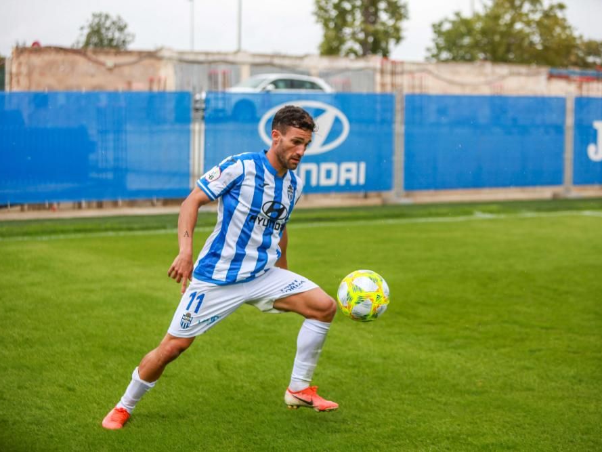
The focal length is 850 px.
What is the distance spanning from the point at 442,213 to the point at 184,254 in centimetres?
1189

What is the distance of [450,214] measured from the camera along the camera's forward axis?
16.1m

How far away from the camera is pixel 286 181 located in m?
5.38

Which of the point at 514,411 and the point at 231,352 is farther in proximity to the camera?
the point at 231,352

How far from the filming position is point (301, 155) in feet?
16.9

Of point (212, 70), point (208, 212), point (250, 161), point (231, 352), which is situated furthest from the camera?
point (212, 70)

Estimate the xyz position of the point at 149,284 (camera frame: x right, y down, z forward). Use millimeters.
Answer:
(-1700, 653, 9591)

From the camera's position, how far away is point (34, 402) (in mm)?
5622

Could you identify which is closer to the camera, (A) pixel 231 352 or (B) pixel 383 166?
(A) pixel 231 352

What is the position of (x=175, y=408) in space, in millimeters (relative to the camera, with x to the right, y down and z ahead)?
(-820, 1190, 5568)

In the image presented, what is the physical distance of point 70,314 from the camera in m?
8.10

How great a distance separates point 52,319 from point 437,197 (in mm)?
12564

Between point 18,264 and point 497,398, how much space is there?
270 inches

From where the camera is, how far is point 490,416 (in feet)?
17.9

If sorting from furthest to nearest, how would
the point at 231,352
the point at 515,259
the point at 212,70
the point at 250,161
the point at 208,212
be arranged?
the point at 212,70 → the point at 208,212 → the point at 515,259 → the point at 231,352 → the point at 250,161

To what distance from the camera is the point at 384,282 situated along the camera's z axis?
5806mm

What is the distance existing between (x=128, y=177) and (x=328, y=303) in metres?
10.4

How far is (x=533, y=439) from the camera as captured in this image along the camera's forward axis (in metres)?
5.05

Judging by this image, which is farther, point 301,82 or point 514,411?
point 301,82

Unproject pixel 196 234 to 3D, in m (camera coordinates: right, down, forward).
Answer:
(-1.63, 0.14, 13.39)

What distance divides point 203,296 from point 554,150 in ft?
49.0

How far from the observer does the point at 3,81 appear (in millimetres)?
15493

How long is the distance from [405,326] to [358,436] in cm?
270
